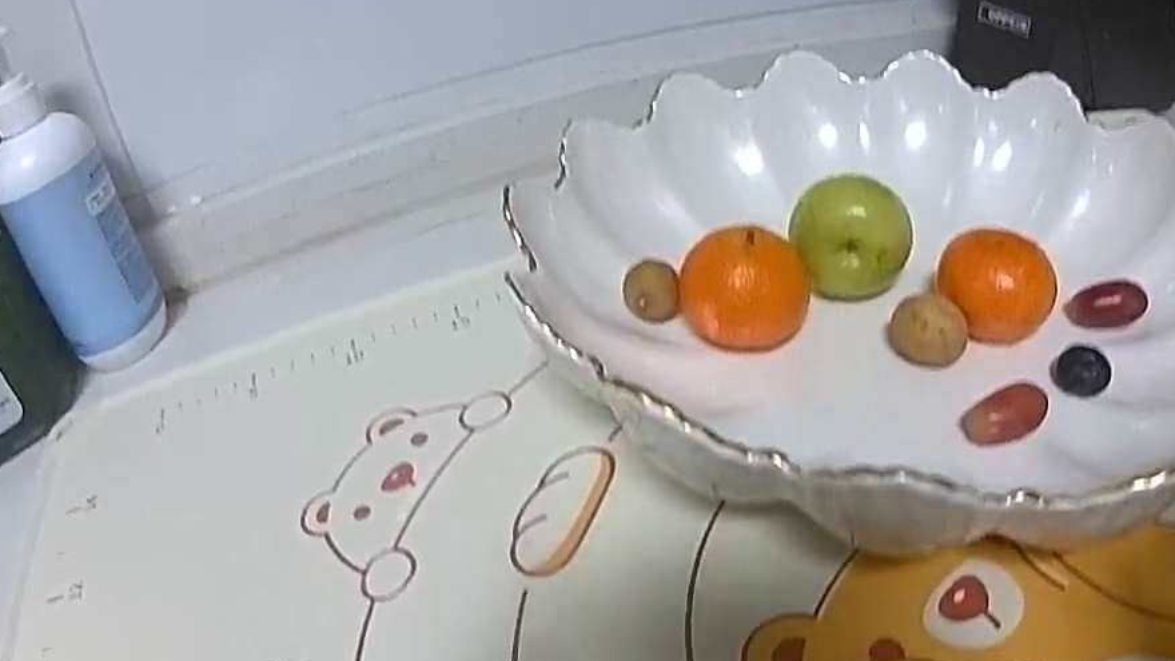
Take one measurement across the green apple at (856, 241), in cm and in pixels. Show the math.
Physical size ≈ 4.8 cm
Edge pixels: (825, 179), (882, 292)
Size in the image = √((882 - 825)² + (292 - 179)²) = 127 px
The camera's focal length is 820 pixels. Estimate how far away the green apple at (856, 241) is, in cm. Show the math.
Distance = focal length × physical size / size in the image = 820 × 4.8 / 127 = 31.0 cm
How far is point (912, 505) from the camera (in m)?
0.17
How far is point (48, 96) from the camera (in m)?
0.32
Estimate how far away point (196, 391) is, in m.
0.34
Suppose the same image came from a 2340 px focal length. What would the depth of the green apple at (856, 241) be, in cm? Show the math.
Distance = focal length × physical size / size in the image = 2340 × 4.8 / 127 = 88.4 cm
